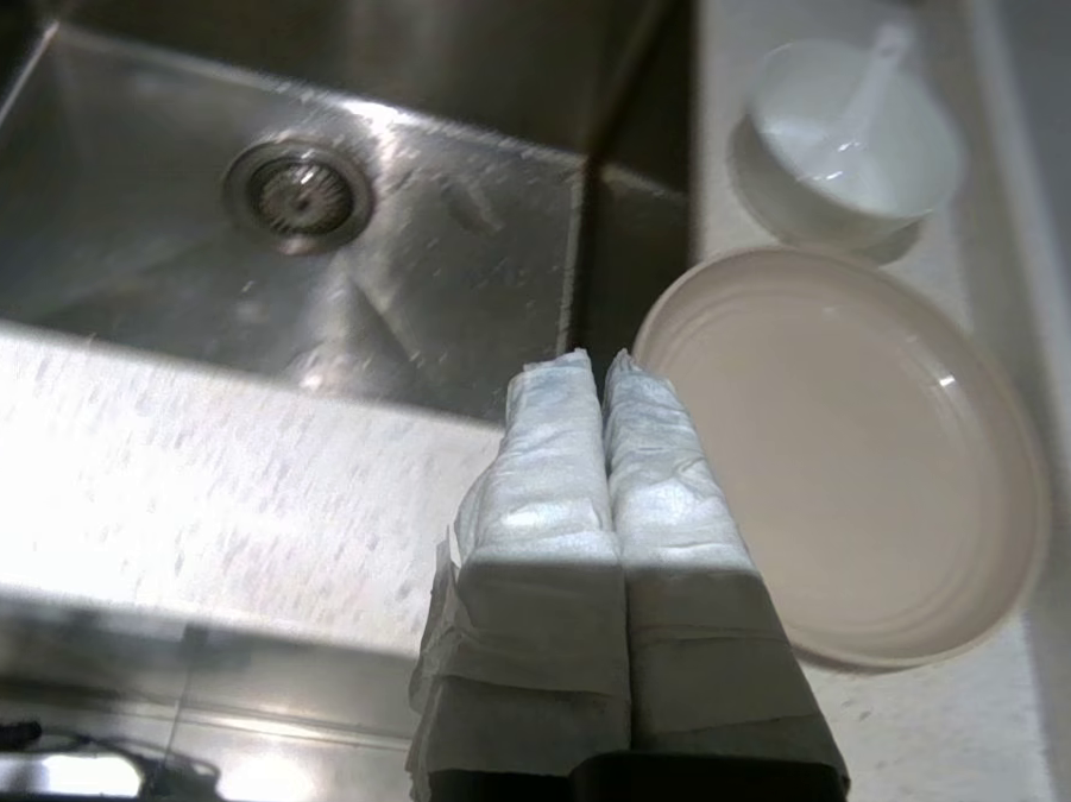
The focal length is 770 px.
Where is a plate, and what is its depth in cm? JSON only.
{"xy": [844, 452], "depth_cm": 35.1}
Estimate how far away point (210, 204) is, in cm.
60.5
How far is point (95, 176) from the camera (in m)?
0.592
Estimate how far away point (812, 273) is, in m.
0.372
